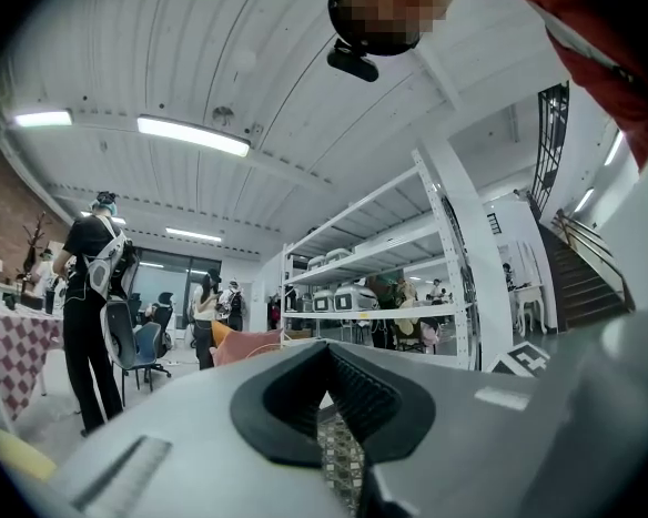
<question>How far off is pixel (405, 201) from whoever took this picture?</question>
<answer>47.9in</answer>
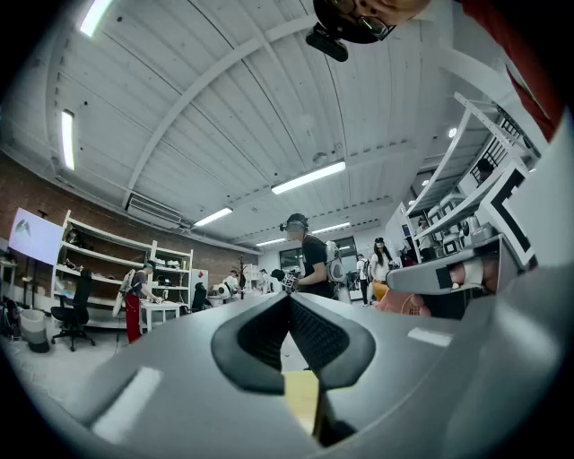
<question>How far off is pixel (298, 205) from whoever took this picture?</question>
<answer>131.2in</answer>
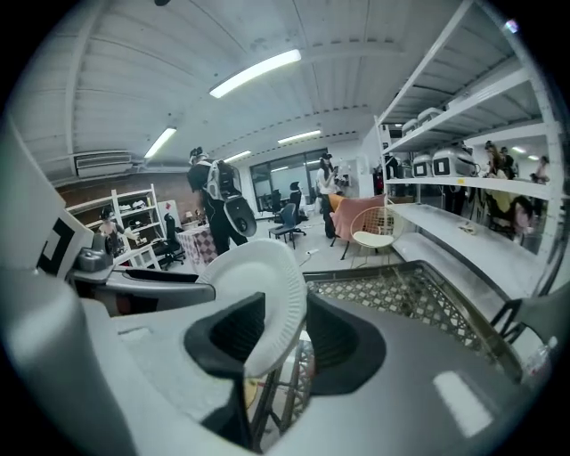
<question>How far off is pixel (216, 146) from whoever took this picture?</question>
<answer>137.9in</answer>
